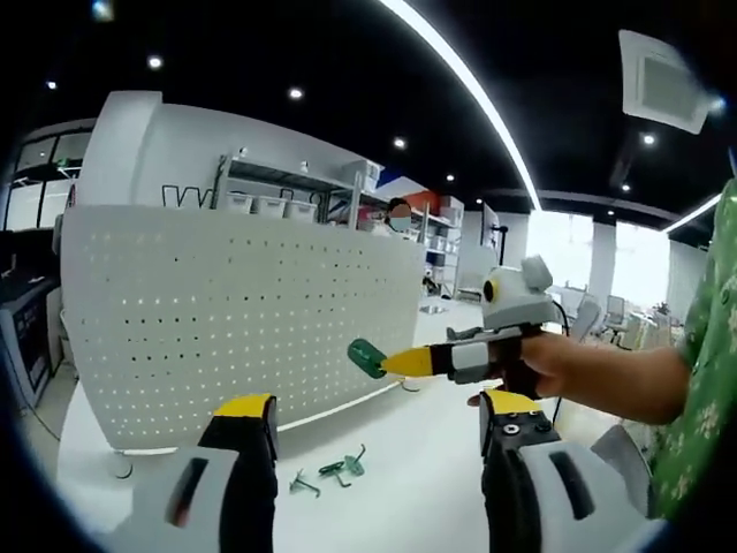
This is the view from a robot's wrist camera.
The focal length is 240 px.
**Question:** How far does the camera sit from pixel (579, 270) (mm)? Format: JSON
**Answer:** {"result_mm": 4094}

**Question:** Please tell me the depth of pixel (329, 421) as seen from the camera. In mm, please. Format: JSON
**Answer:** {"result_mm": 430}

**Question:** Taking 300 millimeters as the threshold, is pixel (546, 267) beyond it from the camera? Format: JSON
**Answer:** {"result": false}

**Question:** Range to pixel (389, 395) (mm)? Format: JSON
**Answer:** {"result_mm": 553}

**Question:** Range to pixel (357, 187) (mm)? Format: JSON
**Answer:** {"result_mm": 2616}

**Question:** How far does pixel (189, 161) lie from the point of view of this shot (mm)? Format: JSON
**Answer:** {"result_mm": 1739}

**Question:** How far apart, point to point, are pixel (546, 267) and pixel (357, 187) (mm)? Format: JSON
**Answer:** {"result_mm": 2661}

**Question:** Along the viewing direction, how far away is pixel (258, 247) (mm)? Format: JSON
**Answer:** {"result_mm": 307}

